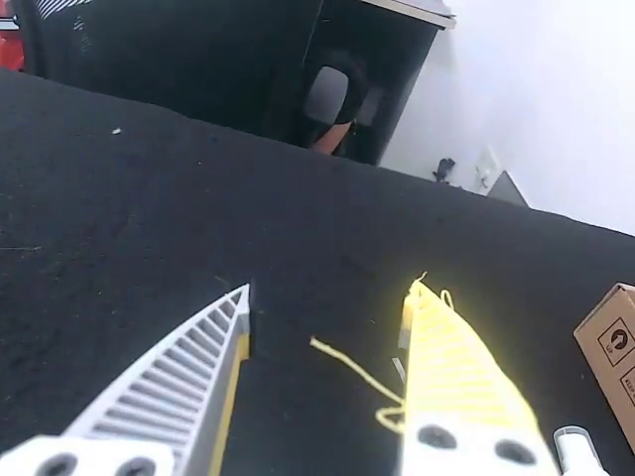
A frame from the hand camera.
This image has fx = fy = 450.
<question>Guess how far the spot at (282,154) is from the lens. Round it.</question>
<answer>44 cm</answer>
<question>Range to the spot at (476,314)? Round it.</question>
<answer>32 cm</answer>
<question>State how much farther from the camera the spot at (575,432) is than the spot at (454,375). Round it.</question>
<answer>16 cm</answer>
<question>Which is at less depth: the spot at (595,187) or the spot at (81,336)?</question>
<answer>The spot at (81,336)</answer>
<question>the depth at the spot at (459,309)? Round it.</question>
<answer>32 cm</answer>
